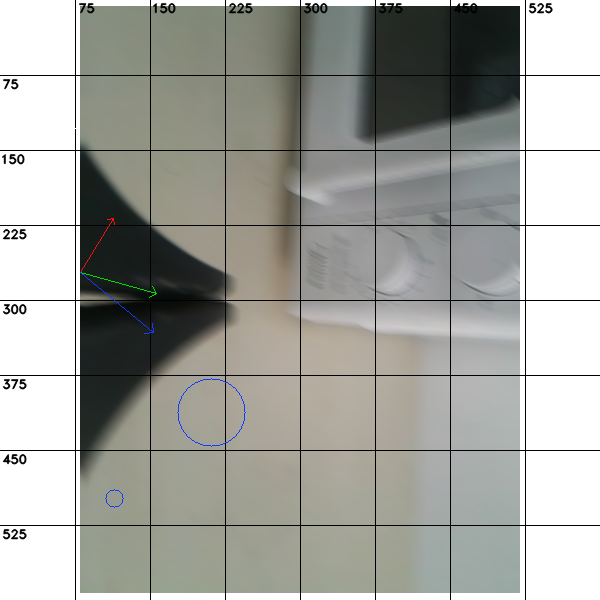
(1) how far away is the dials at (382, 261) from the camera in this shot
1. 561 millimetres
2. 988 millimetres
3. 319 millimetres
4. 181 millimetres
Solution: 3
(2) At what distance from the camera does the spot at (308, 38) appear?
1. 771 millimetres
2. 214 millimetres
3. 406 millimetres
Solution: 3
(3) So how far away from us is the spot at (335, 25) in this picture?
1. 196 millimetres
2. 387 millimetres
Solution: 2
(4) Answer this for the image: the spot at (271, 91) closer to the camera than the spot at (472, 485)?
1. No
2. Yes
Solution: 2
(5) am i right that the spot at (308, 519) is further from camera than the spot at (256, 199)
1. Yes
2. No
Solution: 1
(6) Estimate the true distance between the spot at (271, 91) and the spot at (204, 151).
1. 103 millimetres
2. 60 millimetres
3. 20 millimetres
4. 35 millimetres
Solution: 1
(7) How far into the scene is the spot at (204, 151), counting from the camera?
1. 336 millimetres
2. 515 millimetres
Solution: 1
